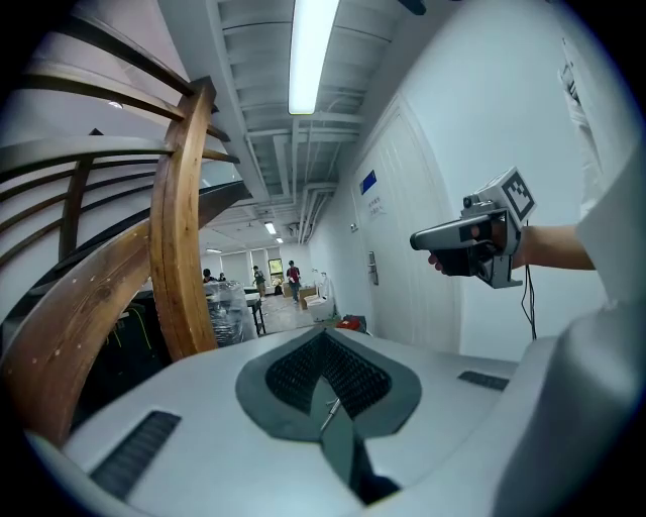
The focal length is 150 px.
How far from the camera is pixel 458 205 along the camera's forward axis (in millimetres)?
574

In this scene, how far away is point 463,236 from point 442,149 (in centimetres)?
80.4

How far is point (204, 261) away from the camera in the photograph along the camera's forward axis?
4.515 meters

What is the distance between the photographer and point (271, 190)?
2.527m

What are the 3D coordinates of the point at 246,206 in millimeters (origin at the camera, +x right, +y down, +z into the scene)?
(-1466, -943, 2686)

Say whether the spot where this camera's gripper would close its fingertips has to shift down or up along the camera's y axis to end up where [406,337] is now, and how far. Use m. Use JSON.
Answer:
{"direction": "down", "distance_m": 0.653}

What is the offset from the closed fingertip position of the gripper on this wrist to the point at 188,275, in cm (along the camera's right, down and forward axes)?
(-51.6, 2.2, 35.2)

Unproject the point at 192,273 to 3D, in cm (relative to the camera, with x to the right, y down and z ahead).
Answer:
(-51.4, 7.1, 48.9)

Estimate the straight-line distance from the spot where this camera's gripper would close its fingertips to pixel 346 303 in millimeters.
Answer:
2767

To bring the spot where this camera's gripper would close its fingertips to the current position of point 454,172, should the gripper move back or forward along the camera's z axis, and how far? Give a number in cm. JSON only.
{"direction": "forward", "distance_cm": 43.6}

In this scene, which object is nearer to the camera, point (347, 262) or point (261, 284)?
point (347, 262)

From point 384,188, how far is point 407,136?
0.438 meters

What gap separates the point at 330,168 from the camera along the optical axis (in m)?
2.051

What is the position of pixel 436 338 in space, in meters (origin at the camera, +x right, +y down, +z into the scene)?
(0.754, 0.555, 0.793)

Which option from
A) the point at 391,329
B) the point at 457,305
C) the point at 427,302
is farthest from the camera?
the point at 391,329

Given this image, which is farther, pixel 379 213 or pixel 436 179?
pixel 379 213

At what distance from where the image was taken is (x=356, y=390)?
0.067 meters

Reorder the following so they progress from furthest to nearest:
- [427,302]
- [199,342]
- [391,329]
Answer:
[391,329] → [427,302] → [199,342]

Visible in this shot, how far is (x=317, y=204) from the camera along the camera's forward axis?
119.06 inches

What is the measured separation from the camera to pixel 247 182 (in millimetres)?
1873

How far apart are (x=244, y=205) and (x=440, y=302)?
3.062 meters

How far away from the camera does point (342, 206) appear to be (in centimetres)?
216.8

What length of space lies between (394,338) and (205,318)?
1.522 m

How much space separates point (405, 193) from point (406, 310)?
892 mm

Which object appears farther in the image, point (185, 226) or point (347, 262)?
point (347, 262)

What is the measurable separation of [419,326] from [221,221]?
13.851 ft

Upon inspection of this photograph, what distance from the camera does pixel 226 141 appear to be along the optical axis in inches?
42.47
